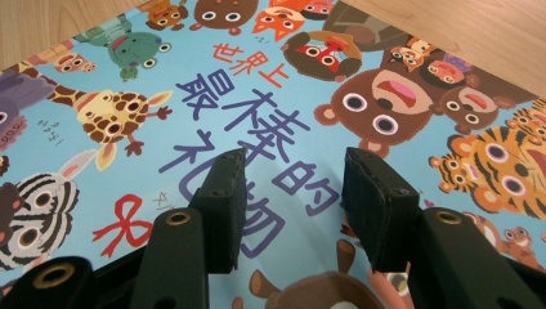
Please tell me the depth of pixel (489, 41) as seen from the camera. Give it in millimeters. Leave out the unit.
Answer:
185
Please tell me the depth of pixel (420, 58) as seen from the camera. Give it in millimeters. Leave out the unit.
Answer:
150
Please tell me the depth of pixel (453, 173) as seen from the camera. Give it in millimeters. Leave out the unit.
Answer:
114
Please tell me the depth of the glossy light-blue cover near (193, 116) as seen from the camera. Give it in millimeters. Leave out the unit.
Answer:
136
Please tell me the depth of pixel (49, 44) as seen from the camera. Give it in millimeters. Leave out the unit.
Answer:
206
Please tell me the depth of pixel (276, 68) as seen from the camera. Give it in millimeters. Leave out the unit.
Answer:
151
